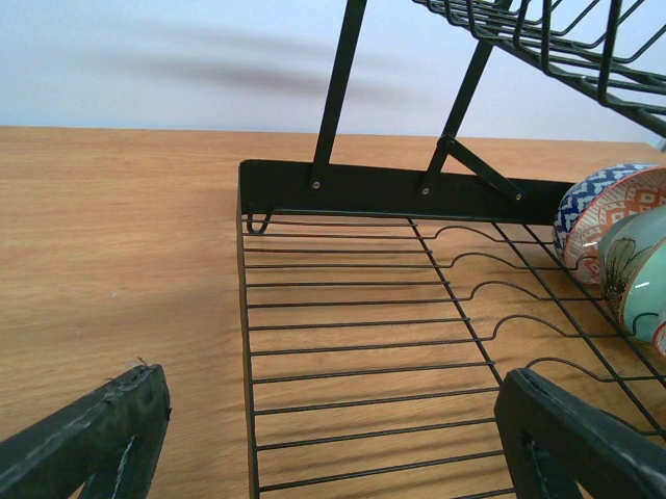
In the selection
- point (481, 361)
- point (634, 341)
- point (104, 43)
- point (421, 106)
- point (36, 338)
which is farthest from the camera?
point (421, 106)

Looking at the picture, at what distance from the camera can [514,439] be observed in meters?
0.086

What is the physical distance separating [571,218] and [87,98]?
0.478 meters

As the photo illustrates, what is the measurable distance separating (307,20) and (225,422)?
1.316ft

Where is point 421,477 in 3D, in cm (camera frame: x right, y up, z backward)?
(4.9, -12.3, -21.5)

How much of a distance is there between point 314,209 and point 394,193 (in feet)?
0.233

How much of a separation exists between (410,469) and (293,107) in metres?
0.412

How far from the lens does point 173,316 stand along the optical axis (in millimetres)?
265

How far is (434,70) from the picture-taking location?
0.522 metres

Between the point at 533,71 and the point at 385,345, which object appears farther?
the point at 533,71

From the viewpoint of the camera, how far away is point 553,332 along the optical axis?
32.0 cm

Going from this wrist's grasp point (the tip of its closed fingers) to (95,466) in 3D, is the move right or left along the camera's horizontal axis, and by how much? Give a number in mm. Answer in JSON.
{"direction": "left", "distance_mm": 40}

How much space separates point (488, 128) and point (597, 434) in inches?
24.93

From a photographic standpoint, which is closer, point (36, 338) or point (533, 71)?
point (36, 338)

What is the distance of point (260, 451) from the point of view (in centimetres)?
21.0

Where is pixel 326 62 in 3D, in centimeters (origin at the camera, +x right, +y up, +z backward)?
(-0.4, 21.3, -47.2)

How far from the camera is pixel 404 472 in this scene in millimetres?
215

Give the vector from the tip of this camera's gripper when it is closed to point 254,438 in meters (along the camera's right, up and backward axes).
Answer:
(-0.040, -0.068, -0.119)

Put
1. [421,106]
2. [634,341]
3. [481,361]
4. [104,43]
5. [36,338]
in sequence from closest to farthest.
[36,338]
[481,361]
[634,341]
[104,43]
[421,106]

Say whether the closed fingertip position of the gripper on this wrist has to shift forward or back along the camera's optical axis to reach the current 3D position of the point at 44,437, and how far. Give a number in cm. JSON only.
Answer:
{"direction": "back", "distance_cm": 3.5}

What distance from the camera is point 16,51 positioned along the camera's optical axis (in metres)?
0.371

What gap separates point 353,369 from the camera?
0.853ft

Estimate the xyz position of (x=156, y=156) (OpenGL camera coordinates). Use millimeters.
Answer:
(-175, 91, -411)

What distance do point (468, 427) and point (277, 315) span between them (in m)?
0.140

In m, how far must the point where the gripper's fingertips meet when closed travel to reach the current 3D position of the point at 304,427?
0.146

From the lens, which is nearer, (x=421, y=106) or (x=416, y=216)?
(x=416, y=216)

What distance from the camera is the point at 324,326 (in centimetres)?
28.2
